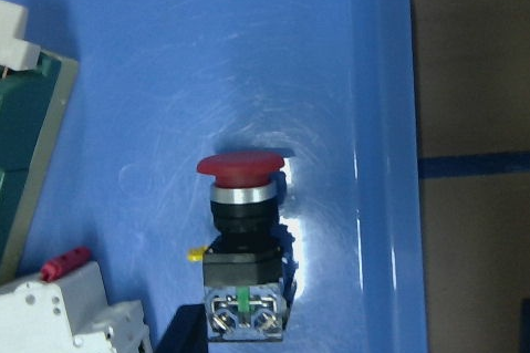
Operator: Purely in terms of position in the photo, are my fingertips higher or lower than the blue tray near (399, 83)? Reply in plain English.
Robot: In the photo, the fingertips appear lower than the blue tray near (399, 83).
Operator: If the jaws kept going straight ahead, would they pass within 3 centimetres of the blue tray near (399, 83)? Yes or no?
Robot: No
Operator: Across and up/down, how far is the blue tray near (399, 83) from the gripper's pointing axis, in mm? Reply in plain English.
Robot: To line the gripper up with the blue tray near (399, 83) in its own frame, it should move 20 millimetres to the right and 71 millimetres up.
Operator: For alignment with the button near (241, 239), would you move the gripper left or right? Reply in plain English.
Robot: With the gripper as reference, the button near (241, 239) sits to the left.
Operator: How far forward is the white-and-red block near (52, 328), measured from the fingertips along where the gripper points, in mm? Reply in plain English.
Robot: The along-axis distance from the fingertips to the white-and-red block near (52, 328) works out to 39 millimetres.
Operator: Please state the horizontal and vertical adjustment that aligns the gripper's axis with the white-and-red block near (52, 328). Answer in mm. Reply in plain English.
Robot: In the tool frame, pointing the fingers straight at the white-and-red block near (52, 328) calls for a shift of 118 millimetres to the left and 25 millimetres down.
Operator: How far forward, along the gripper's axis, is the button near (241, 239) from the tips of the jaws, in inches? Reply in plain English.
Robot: The fingertips would draw level with the button near (241, 239) after a forward move of 2.0 inches.
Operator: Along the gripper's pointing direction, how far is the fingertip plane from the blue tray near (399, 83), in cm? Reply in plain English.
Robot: The remaining forward travel before the fingers are even with the blue tray near (399, 83) is 5.4 centimetres.
